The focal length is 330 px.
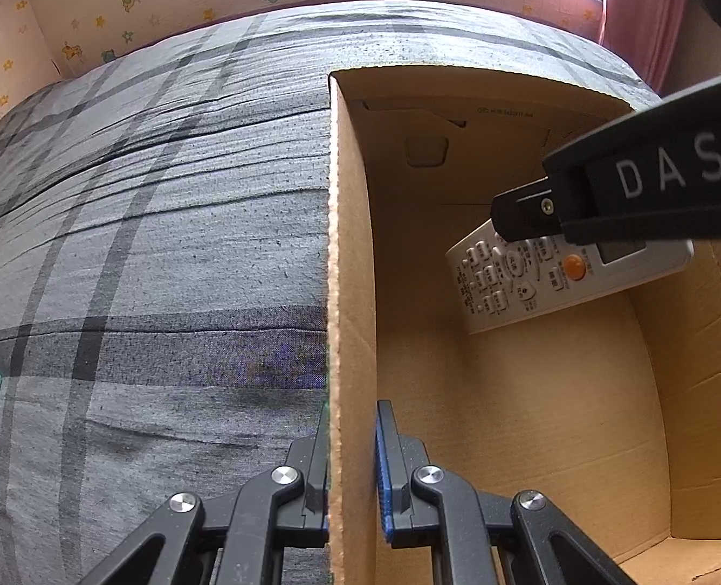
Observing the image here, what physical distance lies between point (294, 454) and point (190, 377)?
13.4 cm

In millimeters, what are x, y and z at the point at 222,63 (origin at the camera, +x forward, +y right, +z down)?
(442, -233, -407)

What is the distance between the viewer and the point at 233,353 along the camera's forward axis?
0.195 m

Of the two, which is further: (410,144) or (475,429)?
(410,144)

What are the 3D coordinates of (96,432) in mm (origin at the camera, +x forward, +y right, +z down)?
(162, -185, 92)

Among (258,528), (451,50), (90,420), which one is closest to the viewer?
(258,528)

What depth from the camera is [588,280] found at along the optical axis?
0.108m

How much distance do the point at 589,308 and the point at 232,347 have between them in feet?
0.808

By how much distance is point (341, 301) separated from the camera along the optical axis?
89mm

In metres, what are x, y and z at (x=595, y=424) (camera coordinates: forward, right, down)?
(0.158, 0.149, 0.078)

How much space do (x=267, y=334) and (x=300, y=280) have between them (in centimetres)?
4.3

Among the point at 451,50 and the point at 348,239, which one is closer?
the point at 348,239

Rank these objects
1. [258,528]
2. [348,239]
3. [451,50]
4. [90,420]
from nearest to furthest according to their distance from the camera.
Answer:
1. [258,528]
2. [348,239]
3. [90,420]
4. [451,50]

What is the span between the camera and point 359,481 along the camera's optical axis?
7.6cm

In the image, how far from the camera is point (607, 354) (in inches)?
7.06

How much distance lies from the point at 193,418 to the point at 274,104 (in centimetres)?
35.8

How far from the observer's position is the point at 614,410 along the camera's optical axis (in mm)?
161

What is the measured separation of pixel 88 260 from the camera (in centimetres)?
24.1

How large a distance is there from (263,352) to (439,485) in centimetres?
14.7

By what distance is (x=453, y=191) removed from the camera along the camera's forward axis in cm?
24.0

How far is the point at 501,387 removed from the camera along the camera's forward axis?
177 mm

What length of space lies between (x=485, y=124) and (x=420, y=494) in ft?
0.703

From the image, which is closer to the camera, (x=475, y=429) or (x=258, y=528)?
(x=258, y=528)
